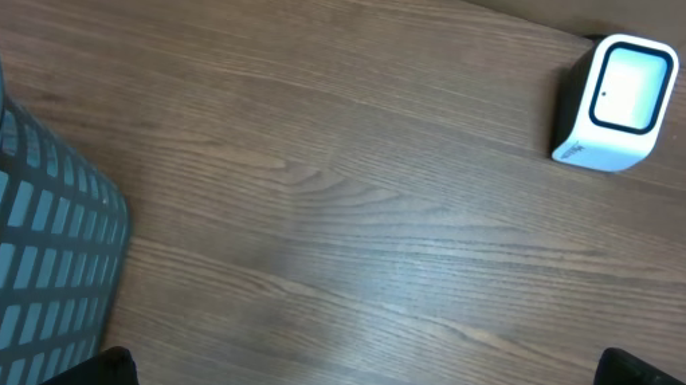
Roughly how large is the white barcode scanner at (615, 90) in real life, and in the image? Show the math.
Physical span ≈ 13.8 cm
Edges: (596, 169), (629, 36)
Apparent span = √((629 − 596)² + (169 − 36)²) = 137 px
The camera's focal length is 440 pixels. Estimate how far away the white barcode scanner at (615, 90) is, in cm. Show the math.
Depth = focal length × physical span ÷ apparent span = 440 × 13.8 ÷ 137 = 44.3 cm
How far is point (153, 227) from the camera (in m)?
0.455
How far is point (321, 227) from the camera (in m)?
0.470
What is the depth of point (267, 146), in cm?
47.8
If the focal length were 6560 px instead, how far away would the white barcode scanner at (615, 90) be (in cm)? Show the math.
Depth = focal length × physical span ÷ apparent span = 6560 × 13.8 ÷ 137 = 660.8 cm
